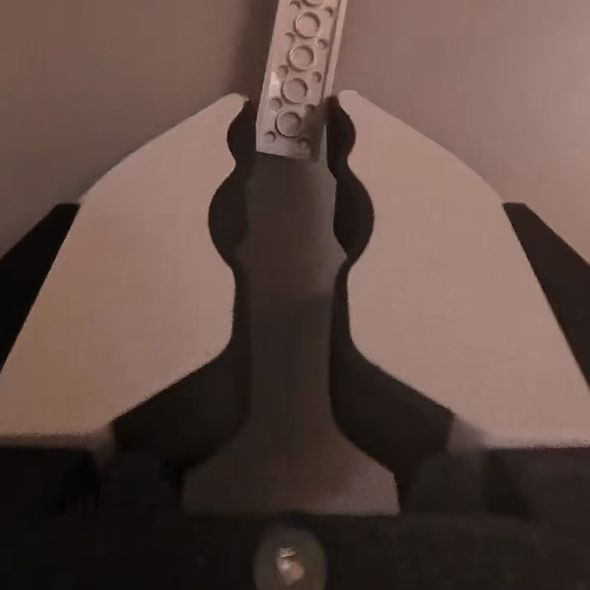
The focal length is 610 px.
farther from lens, the spot at pixel (542, 514) or the spot at pixel (514, 170)	spot at pixel (514, 170)
camera depth of the spot at pixel (452, 350) (centimeters)	8
the spot at pixel (51, 328) depth (centimeters)	8
spatial distance the spot at pixel (560, 278) to the spot at pixel (514, 170) (centimeters)	9
viewer distance to the spot at pixel (141, 491) (centimeters)	6
the spot at pixel (560, 278) camera distance (centimeters)	8
point-to-point distance the spot at pixel (141, 491)–the spot at pixel (542, 514) (centimeters)	4
